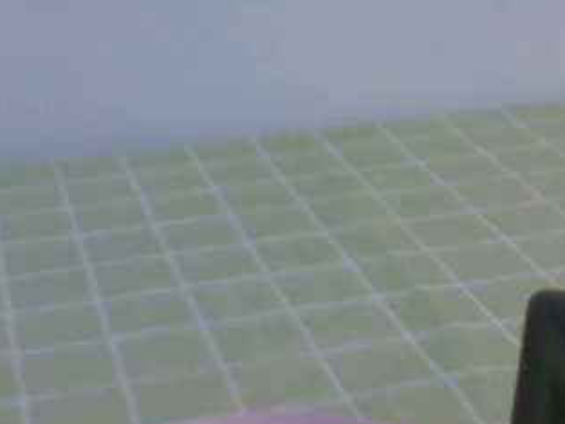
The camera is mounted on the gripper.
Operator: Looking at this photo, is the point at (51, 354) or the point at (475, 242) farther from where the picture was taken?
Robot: point at (475, 242)
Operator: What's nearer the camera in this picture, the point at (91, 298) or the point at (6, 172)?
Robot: point at (91, 298)
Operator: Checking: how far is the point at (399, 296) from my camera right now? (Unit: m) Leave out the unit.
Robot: 0.580
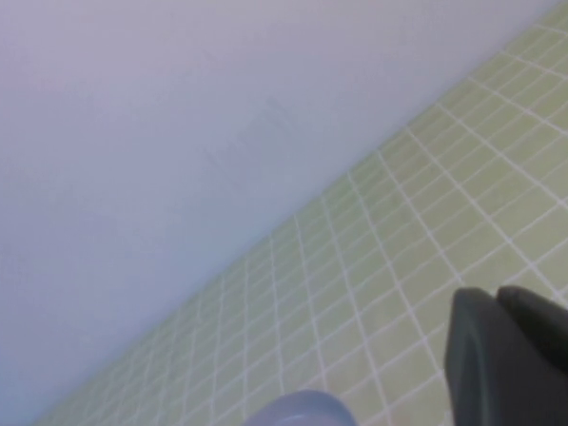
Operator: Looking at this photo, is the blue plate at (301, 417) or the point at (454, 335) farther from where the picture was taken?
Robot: blue plate at (301, 417)
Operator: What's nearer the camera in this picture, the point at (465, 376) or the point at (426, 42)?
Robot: point at (465, 376)
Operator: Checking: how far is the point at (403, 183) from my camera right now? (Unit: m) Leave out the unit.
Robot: 0.685
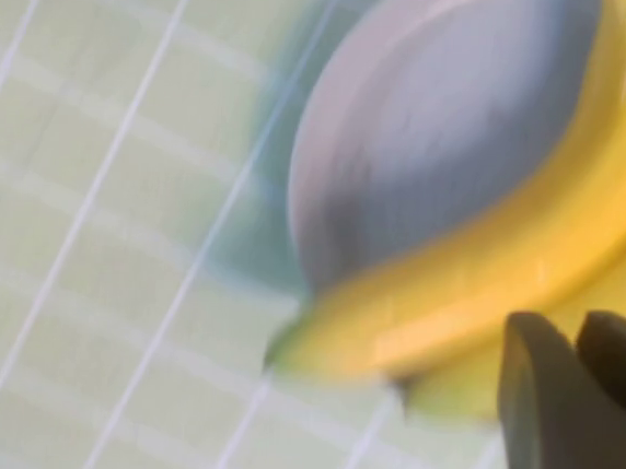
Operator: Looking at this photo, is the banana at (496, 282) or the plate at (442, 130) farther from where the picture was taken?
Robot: plate
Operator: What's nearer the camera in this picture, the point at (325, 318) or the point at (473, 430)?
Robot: point at (325, 318)
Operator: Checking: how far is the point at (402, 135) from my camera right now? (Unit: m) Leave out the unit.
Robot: 0.264
